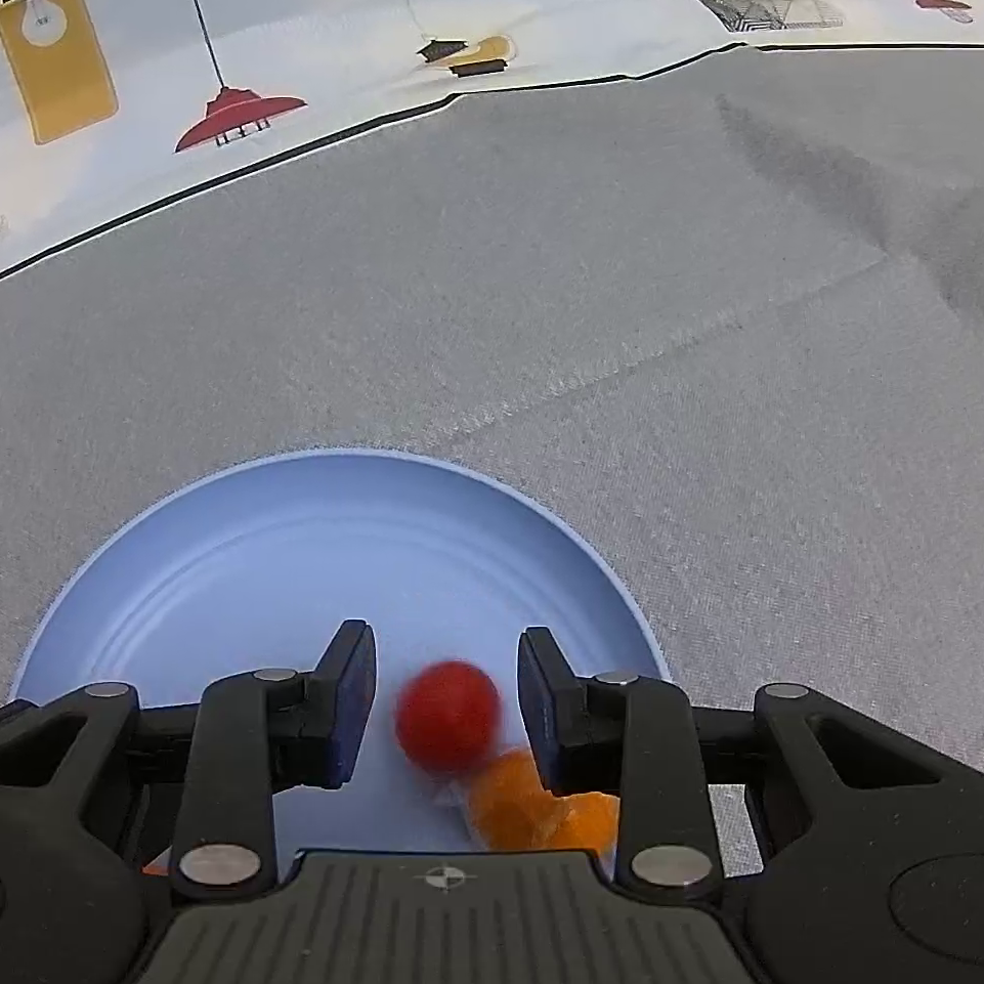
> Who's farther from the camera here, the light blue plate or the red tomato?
the light blue plate
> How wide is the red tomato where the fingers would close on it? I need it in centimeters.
roughly 2.9 centimetres
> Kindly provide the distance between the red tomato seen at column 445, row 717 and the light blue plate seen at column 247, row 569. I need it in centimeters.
roughly 8.8 centimetres
